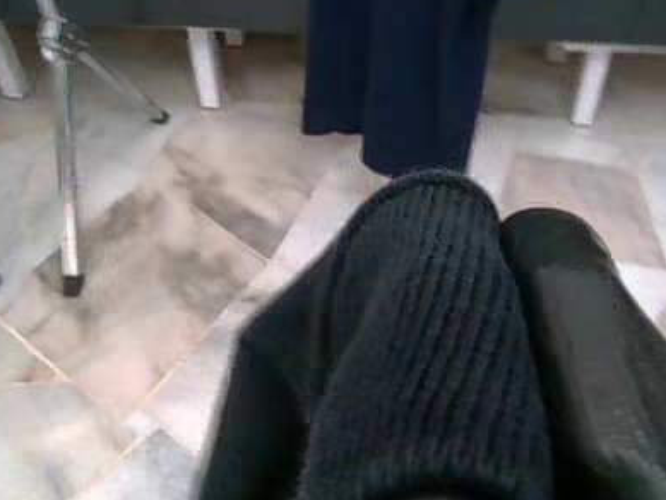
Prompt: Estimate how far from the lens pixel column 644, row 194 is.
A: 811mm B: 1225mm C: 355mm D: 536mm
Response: B: 1225mm

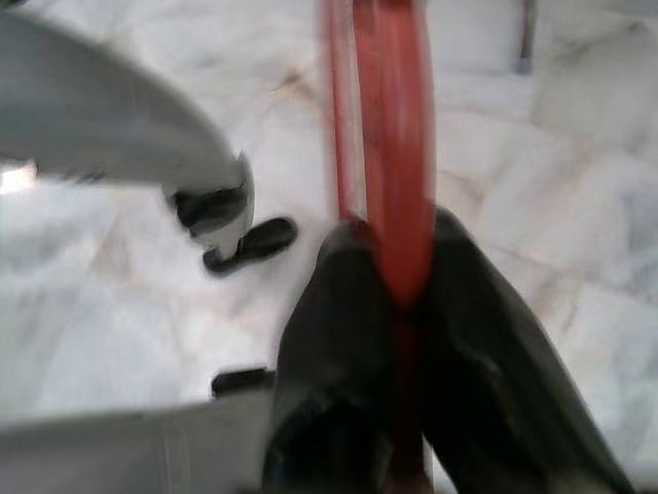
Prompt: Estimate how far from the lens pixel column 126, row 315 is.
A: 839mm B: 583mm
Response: A: 839mm

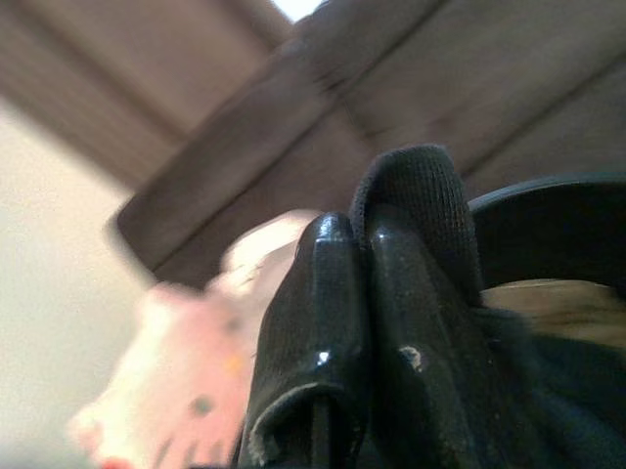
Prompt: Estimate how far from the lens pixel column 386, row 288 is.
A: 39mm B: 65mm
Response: B: 65mm

